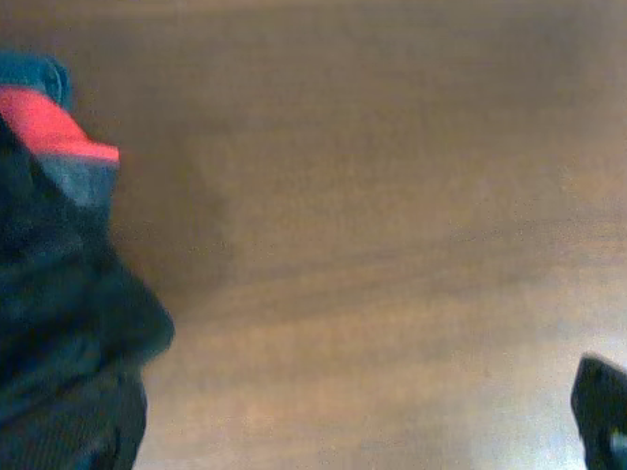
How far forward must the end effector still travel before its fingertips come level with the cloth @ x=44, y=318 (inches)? Approximately 4.7 in.
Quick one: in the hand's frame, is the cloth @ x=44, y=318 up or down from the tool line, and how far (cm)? 7.7 cm down.
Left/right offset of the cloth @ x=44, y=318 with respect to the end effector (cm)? 17.2 cm left.
